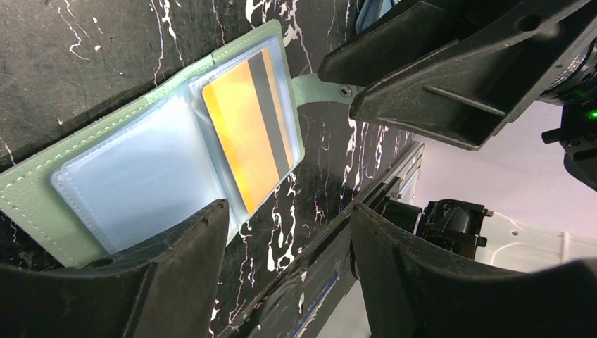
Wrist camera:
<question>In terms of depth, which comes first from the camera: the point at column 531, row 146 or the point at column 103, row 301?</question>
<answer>the point at column 103, row 301</answer>
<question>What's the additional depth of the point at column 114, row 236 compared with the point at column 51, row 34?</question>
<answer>2.5 centimeters</answer>
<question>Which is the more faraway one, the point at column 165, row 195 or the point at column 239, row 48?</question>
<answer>the point at column 239, row 48</answer>
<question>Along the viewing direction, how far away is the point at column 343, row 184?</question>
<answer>34.8 centimeters</answer>
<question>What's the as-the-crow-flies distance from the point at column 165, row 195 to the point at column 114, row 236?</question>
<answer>2.7 centimeters</answer>
